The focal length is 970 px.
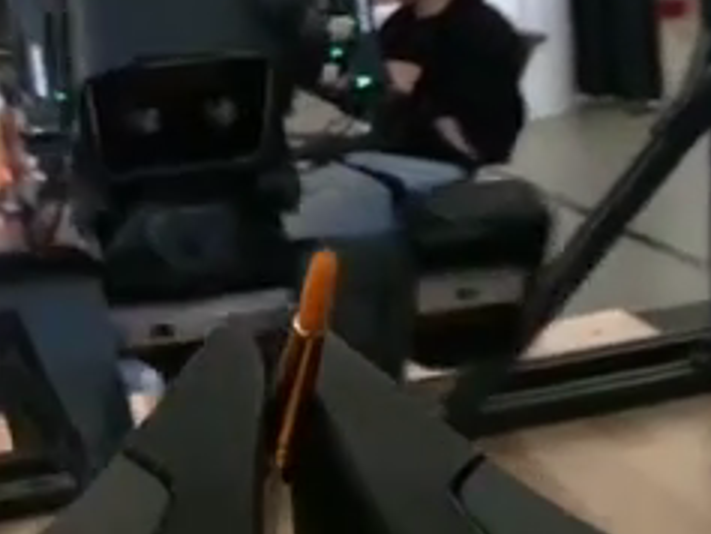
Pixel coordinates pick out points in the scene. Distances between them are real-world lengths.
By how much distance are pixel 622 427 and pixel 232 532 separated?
0.710m

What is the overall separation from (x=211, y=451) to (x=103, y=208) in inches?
7.19

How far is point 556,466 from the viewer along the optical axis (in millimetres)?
694

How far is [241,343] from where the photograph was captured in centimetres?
10.1

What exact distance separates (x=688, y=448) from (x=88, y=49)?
57.9 cm

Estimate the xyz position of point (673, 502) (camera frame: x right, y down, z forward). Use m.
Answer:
(0.190, 0.143, 0.641)

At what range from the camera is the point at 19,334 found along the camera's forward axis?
22.4 cm

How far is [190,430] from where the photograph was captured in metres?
0.079

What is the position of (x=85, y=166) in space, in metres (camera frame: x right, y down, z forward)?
(-0.070, -0.026, 0.245)

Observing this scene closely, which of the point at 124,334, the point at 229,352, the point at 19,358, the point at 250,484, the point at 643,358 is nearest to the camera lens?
the point at 250,484

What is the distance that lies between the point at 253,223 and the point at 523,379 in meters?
0.564

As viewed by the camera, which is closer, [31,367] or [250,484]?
[250,484]

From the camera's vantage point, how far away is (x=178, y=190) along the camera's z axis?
251 millimetres

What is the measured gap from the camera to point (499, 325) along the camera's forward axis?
28.5 centimetres

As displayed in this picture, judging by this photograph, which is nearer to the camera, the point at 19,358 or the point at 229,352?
the point at 229,352

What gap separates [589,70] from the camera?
5488 millimetres

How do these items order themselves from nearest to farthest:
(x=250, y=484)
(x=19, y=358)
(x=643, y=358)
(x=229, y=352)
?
1. (x=250, y=484)
2. (x=229, y=352)
3. (x=19, y=358)
4. (x=643, y=358)

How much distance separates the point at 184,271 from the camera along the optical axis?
0.252 meters

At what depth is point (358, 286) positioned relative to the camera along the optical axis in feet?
0.794

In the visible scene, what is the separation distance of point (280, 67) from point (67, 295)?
7.7cm

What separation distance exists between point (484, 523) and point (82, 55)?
0.198 m

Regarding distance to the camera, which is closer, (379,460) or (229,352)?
(379,460)

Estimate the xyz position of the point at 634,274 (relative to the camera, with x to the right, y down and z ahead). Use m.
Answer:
(0.958, 0.021, 3.639)
